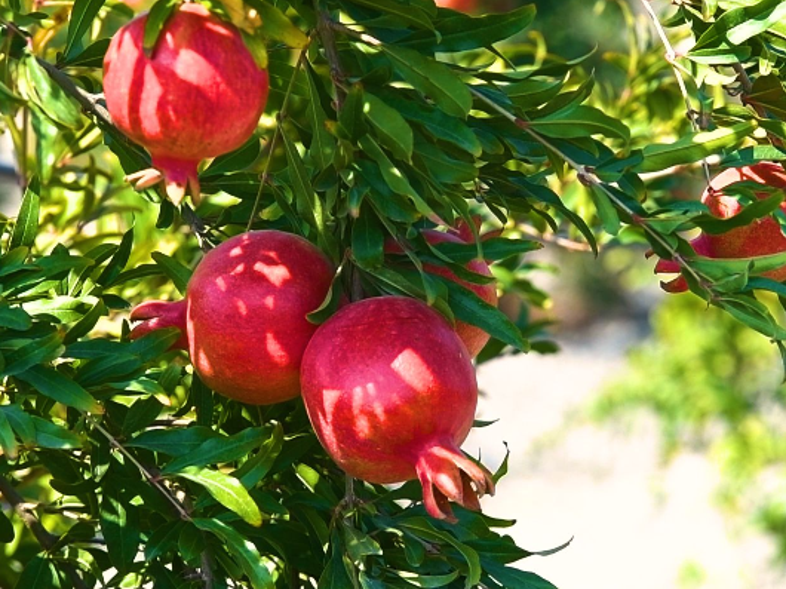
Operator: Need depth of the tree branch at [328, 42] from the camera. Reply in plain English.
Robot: From the viewpoint of this photo, the tree branch at [328, 42] is 39.6 in away.
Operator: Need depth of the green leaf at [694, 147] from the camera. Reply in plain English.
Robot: From the viewpoint of this photo, the green leaf at [694, 147] is 40.4 in away.
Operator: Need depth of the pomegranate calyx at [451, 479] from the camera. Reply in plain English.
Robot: From the viewpoint of this photo, the pomegranate calyx at [451, 479] is 37.2 in away.
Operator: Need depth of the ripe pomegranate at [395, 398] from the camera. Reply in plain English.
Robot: From the viewpoint of this photo, the ripe pomegranate at [395, 398] is 37.3 in away.
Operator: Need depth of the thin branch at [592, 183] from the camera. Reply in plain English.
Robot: From the viewpoint of this photo, the thin branch at [592, 183] is 40.1 in away.
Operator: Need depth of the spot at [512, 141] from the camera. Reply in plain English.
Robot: From the viewpoint of this photo, the spot at [512, 141] is 41.2 in away.
